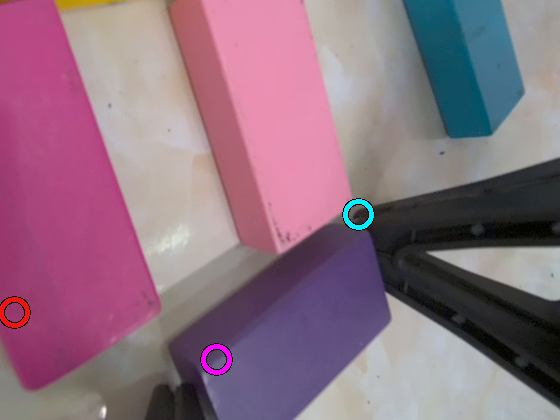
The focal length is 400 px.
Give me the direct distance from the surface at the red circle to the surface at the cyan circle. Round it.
0.10m.
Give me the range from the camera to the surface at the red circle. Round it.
0.06m.
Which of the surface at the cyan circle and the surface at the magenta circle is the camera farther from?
The surface at the cyan circle.
